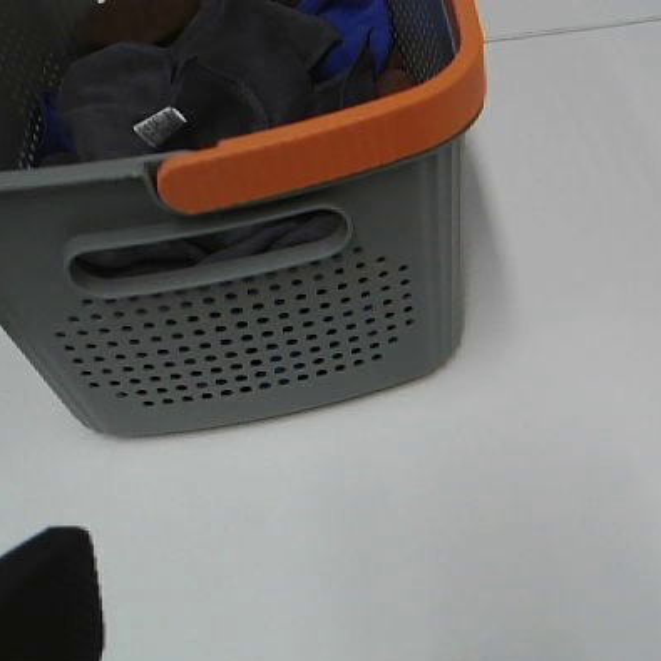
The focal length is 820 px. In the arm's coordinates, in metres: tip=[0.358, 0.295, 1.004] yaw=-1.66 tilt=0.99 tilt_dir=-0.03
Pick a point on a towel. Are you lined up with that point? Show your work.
Towel: pixel (199, 86)
Spot straight below the gripper: below the picture
Gap right in the picture ≈ -0.146 m
Gap up in the picture ≈ 0.384 m
Picture right, in the arm's axes = (cos(yaw), sin(yaw)) = (cos(-1.66), sin(-1.66)) = (-0.089, -0.996)
Picture up, in the arm's axes = (-sin(yaw), cos(yaw)) = (0.996, -0.089)
Move = gap right × picture right + gap up × picture up = -0.146 × (-0.089, -0.996) + 0.384 × (0.996, -0.089) = (0.395, 0.111) m
Target = tip + move = (0.358, 0.295) + (0.395, 0.111) = (0.753, 0.406) m
Distance to move = √(0.395² + 0.111²) = 0.410 m
Lined up (within 0.02 m)? 0.410 ≥ 0.02, so no
